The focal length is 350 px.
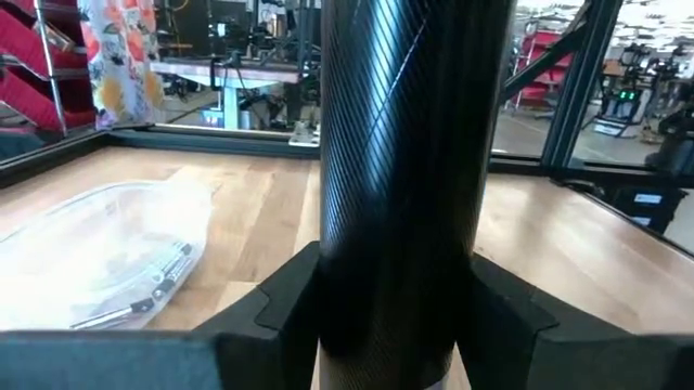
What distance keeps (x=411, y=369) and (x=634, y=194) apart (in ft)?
2.300

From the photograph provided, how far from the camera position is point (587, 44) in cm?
50.6

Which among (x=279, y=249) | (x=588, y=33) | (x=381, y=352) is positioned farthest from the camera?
(x=588, y=33)

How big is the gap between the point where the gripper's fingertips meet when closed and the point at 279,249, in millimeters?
242

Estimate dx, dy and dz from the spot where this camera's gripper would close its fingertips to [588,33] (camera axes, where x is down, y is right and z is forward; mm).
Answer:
(-256, 334, 391)

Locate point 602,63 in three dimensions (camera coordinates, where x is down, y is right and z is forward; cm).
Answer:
(-19.9, 37.4, 51.4)

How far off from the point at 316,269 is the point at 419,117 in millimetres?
44

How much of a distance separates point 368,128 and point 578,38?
1.985 ft

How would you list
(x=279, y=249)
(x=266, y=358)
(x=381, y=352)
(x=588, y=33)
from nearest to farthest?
(x=266, y=358), (x=381, y=352), (x=279, y=249), (x=588, y=33)

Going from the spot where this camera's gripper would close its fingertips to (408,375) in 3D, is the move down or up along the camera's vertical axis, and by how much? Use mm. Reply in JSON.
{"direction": "down", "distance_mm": 23}

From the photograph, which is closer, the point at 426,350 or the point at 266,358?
the point at 266,358

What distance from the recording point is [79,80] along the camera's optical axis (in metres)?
2.171

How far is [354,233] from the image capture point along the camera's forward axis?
2.97 inches

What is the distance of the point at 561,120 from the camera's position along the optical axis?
0.554 metres

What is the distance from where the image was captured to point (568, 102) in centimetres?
54.1

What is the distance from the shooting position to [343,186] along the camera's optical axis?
7.5 centimetres

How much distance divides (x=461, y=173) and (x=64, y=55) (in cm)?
279.0

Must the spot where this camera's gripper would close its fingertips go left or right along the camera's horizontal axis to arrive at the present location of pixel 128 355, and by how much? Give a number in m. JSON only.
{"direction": "left", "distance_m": 0.033}

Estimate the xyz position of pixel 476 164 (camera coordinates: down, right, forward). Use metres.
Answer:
(-0.007, 0.026, 0.073)

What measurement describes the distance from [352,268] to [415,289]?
0.014m

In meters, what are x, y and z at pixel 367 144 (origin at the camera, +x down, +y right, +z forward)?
(-0.010, 0.003, 0.069)

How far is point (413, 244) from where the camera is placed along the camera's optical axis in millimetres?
73

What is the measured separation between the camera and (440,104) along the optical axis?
65 mm

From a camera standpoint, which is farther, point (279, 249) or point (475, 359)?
point (279, 249)

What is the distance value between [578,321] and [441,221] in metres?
0.029

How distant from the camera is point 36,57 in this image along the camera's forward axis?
2016 millimetres
